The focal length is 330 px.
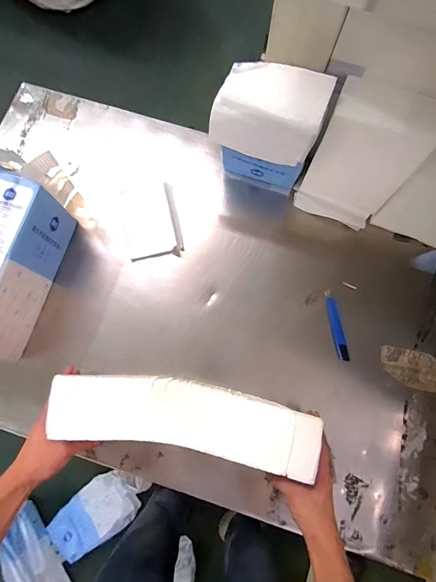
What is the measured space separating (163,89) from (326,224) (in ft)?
4.835

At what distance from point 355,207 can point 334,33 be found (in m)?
0.295

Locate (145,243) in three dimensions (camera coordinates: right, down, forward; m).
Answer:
(-0.153, -0.100, 0.708)

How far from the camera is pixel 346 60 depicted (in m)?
0.495

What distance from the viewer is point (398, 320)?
0.665m

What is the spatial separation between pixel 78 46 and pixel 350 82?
175.0cm

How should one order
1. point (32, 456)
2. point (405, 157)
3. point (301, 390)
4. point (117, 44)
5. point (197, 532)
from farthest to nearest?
point (117, 44)
point (197, 532)
point (301, 390)
point (405, 157)
point (32, 456)

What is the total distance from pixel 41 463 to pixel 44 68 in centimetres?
194.6

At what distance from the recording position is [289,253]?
69.3 centimetres

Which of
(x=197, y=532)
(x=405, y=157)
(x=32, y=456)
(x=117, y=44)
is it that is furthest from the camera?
(x=117, y=44)

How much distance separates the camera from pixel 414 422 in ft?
2.052

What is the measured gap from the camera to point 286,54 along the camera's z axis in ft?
1.688

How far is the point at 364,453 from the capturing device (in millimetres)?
613

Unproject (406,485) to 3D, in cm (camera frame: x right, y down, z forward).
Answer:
(33.8, 35.0, 59.8)

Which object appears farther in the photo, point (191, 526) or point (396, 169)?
point (191, 526)

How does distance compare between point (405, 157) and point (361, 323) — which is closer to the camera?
point (405, 157)

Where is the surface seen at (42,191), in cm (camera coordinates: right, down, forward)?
(-29.6, -16.8, 56.1)

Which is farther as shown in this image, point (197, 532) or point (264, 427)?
point (197, 532)

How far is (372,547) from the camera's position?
0.577m

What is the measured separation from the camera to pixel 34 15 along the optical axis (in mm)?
1624

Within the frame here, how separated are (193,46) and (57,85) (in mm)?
729

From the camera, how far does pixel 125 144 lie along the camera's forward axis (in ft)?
2.431

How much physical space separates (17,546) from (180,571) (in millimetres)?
552
